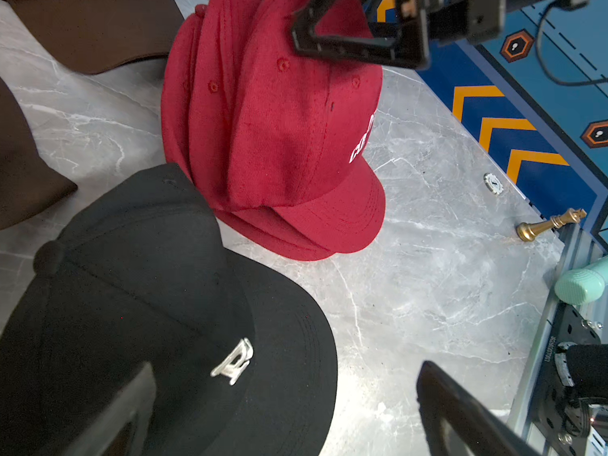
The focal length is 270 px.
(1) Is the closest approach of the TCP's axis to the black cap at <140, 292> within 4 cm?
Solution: No.
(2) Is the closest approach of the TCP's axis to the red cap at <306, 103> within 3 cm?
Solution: No.
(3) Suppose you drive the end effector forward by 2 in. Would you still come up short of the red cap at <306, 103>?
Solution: Yes.
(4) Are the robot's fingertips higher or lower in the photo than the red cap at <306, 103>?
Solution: Lower.
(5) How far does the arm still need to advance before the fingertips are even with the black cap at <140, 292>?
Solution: About 4.0 cm.
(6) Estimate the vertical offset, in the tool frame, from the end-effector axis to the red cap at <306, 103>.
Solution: Up: 7.4 cm.
